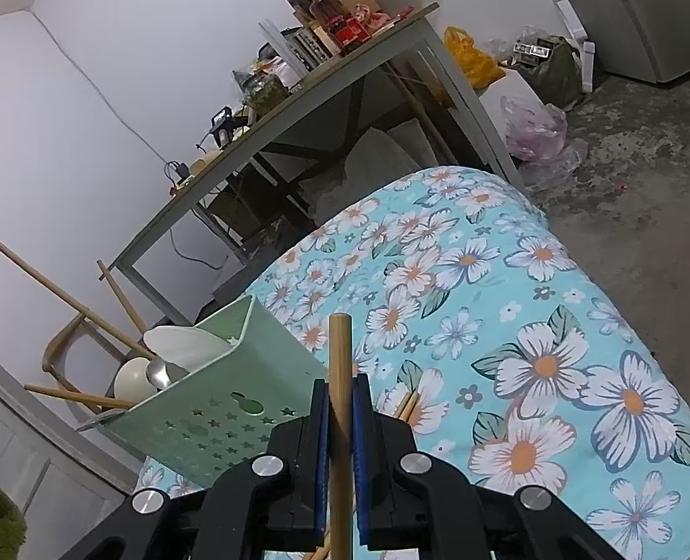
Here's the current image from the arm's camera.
- proximity winner the point at <98, 254> vs the point at <383, 477>: the point at <383, 477>
- the point at <618, 153> vs the point at <190, 272> farther: the point at <190, 272>
- direct distance the point at <618, 153>–the point at <383, 477>: 1.47 m
- lens-to-point at <333, 185> distance: 1.40 m
- the point at <636, 138> depth value: 1.06 m
- line length the point at <333, 185> to the point at <170, 244>: 1.16 m
- depth reading for the point at <170, 244>: 2.05 m
